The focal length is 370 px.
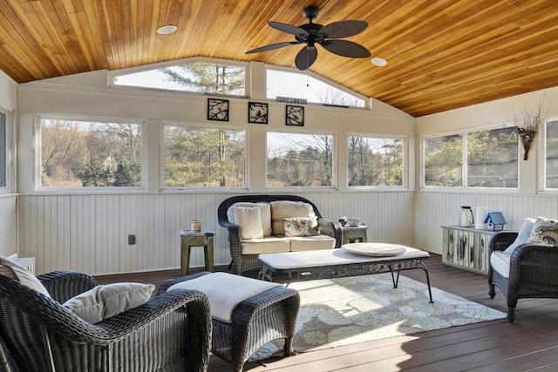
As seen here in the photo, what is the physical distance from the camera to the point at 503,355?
8.23 feet

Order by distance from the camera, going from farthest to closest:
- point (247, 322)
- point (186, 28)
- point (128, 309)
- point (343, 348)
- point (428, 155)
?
point (428, 155) > point (186, 28) > point (343, 348) > point (247, 322) > point (128, 309)

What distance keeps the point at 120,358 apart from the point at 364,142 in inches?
210

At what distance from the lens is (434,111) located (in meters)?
6.05

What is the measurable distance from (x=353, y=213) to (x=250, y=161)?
1.94 m

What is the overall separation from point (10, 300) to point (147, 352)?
649 millimetres

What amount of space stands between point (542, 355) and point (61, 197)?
497 cm

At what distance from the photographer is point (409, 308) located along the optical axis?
3418 millimetres

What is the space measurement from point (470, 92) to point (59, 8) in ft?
16.0

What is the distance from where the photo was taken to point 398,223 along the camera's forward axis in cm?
640

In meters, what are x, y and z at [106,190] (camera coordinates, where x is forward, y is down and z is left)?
(4.73, 0.06, 2.21)

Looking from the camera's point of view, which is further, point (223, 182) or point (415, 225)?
point (415, 225)

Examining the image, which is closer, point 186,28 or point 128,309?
point 128,309

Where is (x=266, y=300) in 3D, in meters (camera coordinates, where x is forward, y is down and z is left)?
(2.24, 0.69, 0.08)

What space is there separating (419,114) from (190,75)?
12.7 feet

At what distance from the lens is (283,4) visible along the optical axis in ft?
11.5

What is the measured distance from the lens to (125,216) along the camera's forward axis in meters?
4.77

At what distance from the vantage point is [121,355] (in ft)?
5.20

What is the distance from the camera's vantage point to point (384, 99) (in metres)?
6.12

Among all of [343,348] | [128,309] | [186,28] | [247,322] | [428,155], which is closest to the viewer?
[128,309]

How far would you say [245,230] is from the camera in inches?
177

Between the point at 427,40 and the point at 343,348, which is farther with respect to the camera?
the point at 427,40

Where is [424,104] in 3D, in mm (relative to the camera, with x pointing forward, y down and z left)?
(5855, -1303, -2308)
